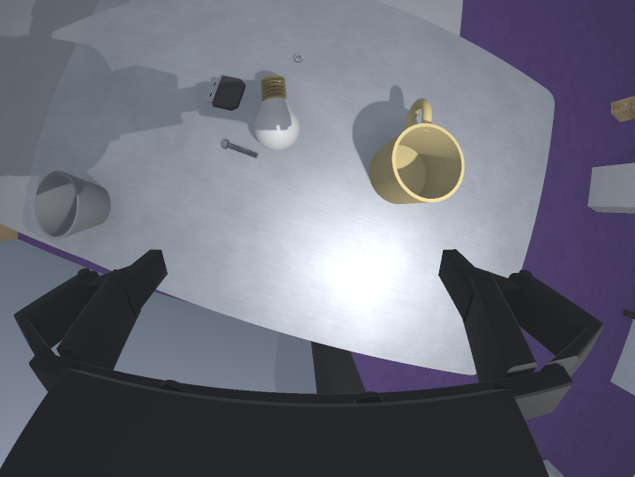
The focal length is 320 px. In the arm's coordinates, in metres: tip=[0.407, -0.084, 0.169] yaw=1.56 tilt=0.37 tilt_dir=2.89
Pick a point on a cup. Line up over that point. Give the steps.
Cup: at (63, 205)
Spot straight below the gripper: (297, 228)
Gap right in the picture ~ -0.279 m
Gap up in the picture ~ 0.035 m
Picture right, in the arm's axes = (cos(yaw), sin(yaw)) = (cos(1.56), sin(1.56)) = (0.011, 1.000)
Picture up, in the arm's axes = (-sin(yaw), cos(yaw)) = (-1.000, 0.011)
Move = gap right * picture right + gap up * picture up = -0.279 * (0.011, 1.000) + 0.035 * (-1.000, 0.011) = (-0.038, -0.279) m
Target = tip + move = (0.407, -0.084) + (-0.038, -0.279) = (0.369, -0.363) m
Length of the move = sqrt((-0.038)**2 + (-0.279)**2) = 0.282 m
Lined up before moving (within 0.02 m)? 0.282 >= 0.02, so no
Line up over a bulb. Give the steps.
Bulb: at (276, 116)
Spot straight below the gripper: (297, 228)
Gap right in the picture ~ -0.020 m
Gap up in the picture ~ 0.111 m
Picture right, in the arm's axes = (cos(yaw), sin(yaw)) = (cos(1.56), sin(1.56)) = (0.011, 1.000)
Picture up, in the arm's axes = (-sin(yaw), cos(yaw)) = (-1.000, 0.011)
Move = gap right * picture right + gap up * picture up = -0.020 * (0.011, 1.000) + 0.111 * (-1.000, 0.011) = (-0.111, -0.019) m
Target = tip + move = (0.407, -0.084) + (-0.111, -0.019) = (0.296, -0.103) m
Length of the move = sqrt((-0.111)**2 + (-0.019)**2) = 0.113 m
Lined up before moving (within 0.02 m)? 0.113 >= 0.02, so no
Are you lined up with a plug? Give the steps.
Plug: at (226, 93)
Spot straight below the gripper: (297, 228)
Gap right in the picture ~ -0.080 m
Gap up in the picture ~ 0.151 m
Picture right, in the arm's axes = (cos(yaw), sin(yaw)) = (cos(1.56), sin(1.56)) = (0.011, 1.000)
Picture up, in the arm's axes = (-sin(yaw), cos(yaw)) = (-1.000, 0.011)
Move = gap right * picture right + gap up * picture up = -0.080 * (0.011, 1.000) + 0.151 * (-1.000, 0.011) = (-0.152, -0.078) m
Target = tip + move = (0.407, -0.084) + (-0.152, -0.078) = (0.255, -0.162) m
Length of the move = sqrt((-0.152)**2 + (-0.078)**2) = 0.171 m
Lined up (within 0.02 m)? 0.171 >= 0.02, so no
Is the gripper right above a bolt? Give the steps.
Bolt: at (237, 148)
Spot straight below the gripper: (297, 228)
Gap right in the picture ~ -0.065 m
Gap up in the picture ~ 0.087 m
Picture right, in the arm's axes = (cos(yaw), sin(yaw)) = (cos(1.56), sin(1.56)) = (0.011, 1.000)
Picture up, in the arm's axes = (-sin(yaw), cos(yaw)) = (-1.000, 0.011)
Move = gap right * picture right + gap up * picture up = -0.065 * (0.011, 1.000) + 0.087 * (-1.000, 0.011) = (-0.088, -0.064) m
Target = tip + move = (0.407, -0.084) + (-0.088, -0.064) = (0.319, -0.148) m
Length of the move = sqrt((-0.088)**2 + (-0.064)**2) = 0.109 m
Lined up (within 0.02 m)? 0.109 >= 0.02, so no
